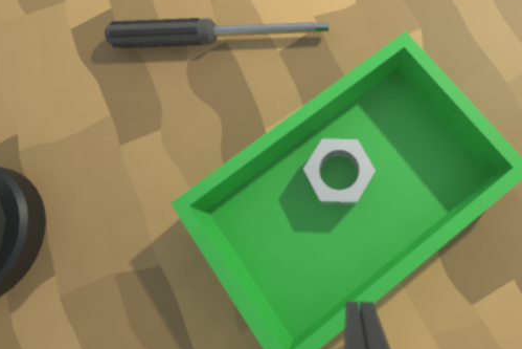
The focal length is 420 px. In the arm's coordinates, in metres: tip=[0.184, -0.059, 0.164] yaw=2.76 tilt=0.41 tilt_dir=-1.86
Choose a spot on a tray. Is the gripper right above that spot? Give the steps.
Tray: pixel (344, 246)
Spot straight below the gripper: (346, 270)
Error right in the image ≈ -0.002 m
Error up in the image ≈ 0.014 m
Image right, in the arm's axes = (cos(yaw), sin(yaw)) = (cos(2.76), sin(2.76)) = (-0.928, 0.372)
Image up, in the arm's axes = (-sin(yaw), cos(yaw)) = (-0.372, -0.928)
Move = error right × image right + error up × image up = -0.002 × (-0.928, 0.372) + 0.014 × (-0.372, -0.928) = (-0.003, -0.014) m
New position = tip + move = (0.184, -0.059) + (-0.003, -0.014) = (0.181, -0.073) m
Distance to move = √((-0.003)² + (-0.014)²) = 0.014 m
Lined up (within 0.02 m)? 0.014 < 0.02, so yes
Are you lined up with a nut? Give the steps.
Nut: pixel (345, 151)
Spot straight below the gripper: (346, 270)
Error right in the image ≈ -0.001 m
Error up in the image ≈ 0.072 m
Image right, in the arm's axes = (cos(yaw), sin(yaw)) = (cos(2.76), sin(2.76)) = (-0.928, 0.372)
Image up, in the arm's axes = (-sin(yaw), cos(yaw)) = (-0.372, -0.928)
Move = error right × image right + error up × image up = -0.001 × (-0.928, 0.372) + 0.072 × (-0.372, -0.928) = (-0.026, -0.067) m
New position = tip + move = (0.184, -0.059) + (-0.026, -0.067) = (0.158, -0.126) m
Distance to move = √((-0.026)² + (-0.067)²) = 0.072 m
Lined up (within 0.02 m)? 0.072 ≥ 0.02, so no
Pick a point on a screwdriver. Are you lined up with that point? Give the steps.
Screwdriver: pixel (191, 31)
Spot straight below the gripper: (346, 270)
Error right in the image ≈ -0.107 m
Error up in the image ≈ 0.156 m
Image right, in the arm's axes = (cos(yaw), sin(yaw)) = (cos(2.76), sin(2.76)) = (-0.928, 0.372)
Image up, in the arm's axes = (-sin(yaw), cos(yaw)) = (-0.372, -0.928)
Move = error right × image right + error up × image up = -0.107 × (-0.928, 0.372) + 0.156 × (-0.372, -0.928) = (0.041, -0.185) m
New position = tip + move = (0.184, -0.059) + (0.041, -0.185) = (0.225, -0.244) m
Distance to move = √(0.041² + (-0.185)²) = 0.189 m
Lined up (within 0.02 m)? 0.189 ≥ 0.02, so no
